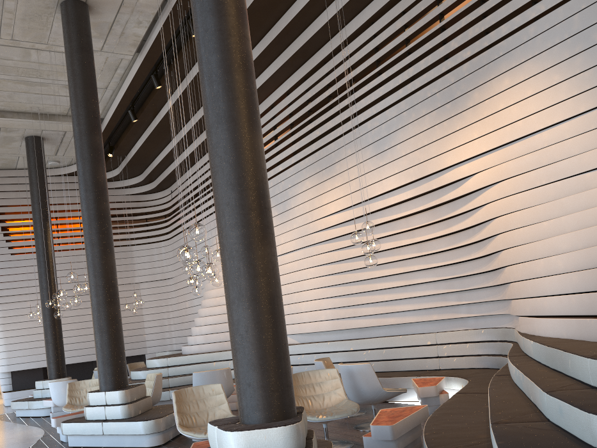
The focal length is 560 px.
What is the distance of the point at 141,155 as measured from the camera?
13974mm

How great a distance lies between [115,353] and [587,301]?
552 cm

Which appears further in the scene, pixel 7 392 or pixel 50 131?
pixel 7 392

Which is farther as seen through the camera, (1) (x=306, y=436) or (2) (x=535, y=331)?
(2) (x=535, y=331)

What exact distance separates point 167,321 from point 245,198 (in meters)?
12.4

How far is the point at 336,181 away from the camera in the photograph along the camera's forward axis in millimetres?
8677

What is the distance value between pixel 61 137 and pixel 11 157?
210 cm

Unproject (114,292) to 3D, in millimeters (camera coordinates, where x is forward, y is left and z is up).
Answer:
(7372, 2448, -901)

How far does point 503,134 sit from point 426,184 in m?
1.25

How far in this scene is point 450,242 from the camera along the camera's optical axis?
7252 mm

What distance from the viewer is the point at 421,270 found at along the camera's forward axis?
25.8ft

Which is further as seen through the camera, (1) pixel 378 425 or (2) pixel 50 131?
(2) pixel 50 131

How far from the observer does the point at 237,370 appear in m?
3.51

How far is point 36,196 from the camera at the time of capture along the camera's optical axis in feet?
40.0

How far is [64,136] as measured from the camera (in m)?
12.7

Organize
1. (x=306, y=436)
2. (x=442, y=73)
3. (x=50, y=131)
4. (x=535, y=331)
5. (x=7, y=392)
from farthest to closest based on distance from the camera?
(x=7, y=392) > (x=50, y=131) > (x=442, y=73) > (x=535, y=331) > (x=306, y=436)

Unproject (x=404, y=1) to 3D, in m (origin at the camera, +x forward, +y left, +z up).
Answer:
(7.53, -1.33, 2.78)

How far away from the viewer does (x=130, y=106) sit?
1183cm

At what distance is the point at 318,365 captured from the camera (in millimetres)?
7279

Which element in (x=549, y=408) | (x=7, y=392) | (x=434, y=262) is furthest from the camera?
(x=7, y=392)

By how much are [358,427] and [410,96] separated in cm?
410

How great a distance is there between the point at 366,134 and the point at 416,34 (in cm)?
139

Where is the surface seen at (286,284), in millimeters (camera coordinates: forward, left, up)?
(9995, 205, -1077)
